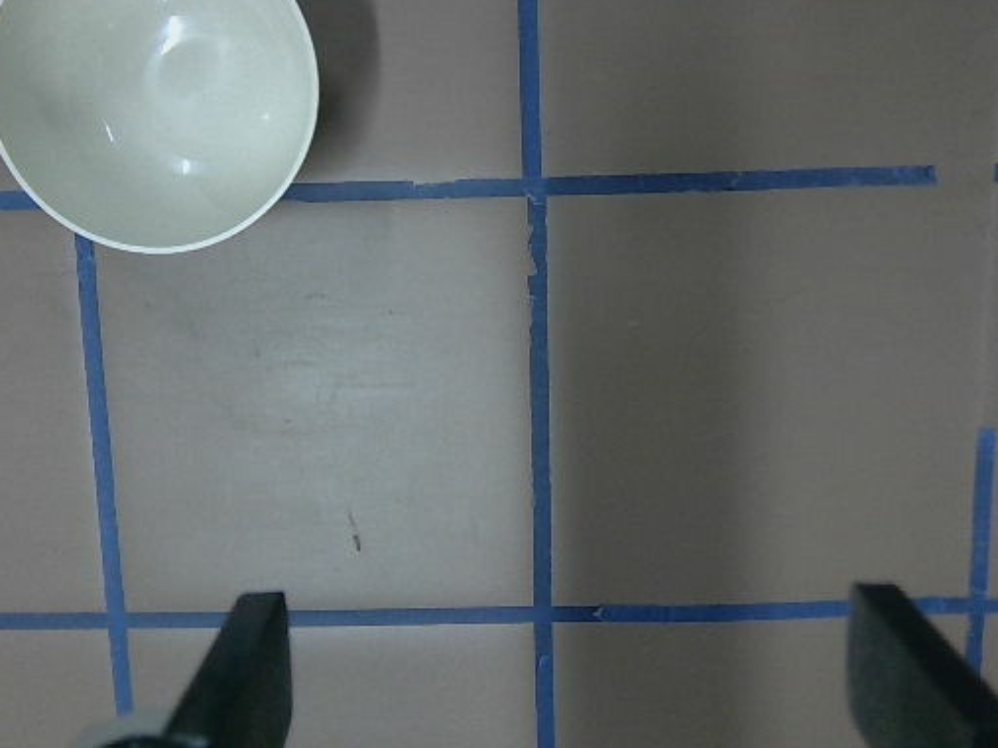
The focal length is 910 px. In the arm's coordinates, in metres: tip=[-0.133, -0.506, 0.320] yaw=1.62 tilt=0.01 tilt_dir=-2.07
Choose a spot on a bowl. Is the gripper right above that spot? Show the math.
Bowl: at (152, 87)
Where the gripper would land: (526, 321)
Gap right in the picture ≈ -0.188 m
Gap up in the picture ≈ 0.126 m
Picture right, in the arm's axes = (cos(yaw), sin(yaw)) = (cos(1.62), sin(1.62)) = (-0.049, 0.999)
Picture up, in the arm's axes = (-sin(yaw), cos(yaw)) = (-0.999, -0.049)
Move = gap right × picture right + gap up × picture up = -0.188 × (-0.049, 0.999) + 0.126 × (-0.999, -0.049) = (-0.117, -0.194) m
Target = tip + move = (-0.133, -0.506) + (-0.117, -0.194) = (-0.250, -0.700) m
Distance to move = √((-0.117)² + (-0.194)²) = 0.227 m
Lined up (within 0.02 m)? 0.227 ≥ 0.02, so no
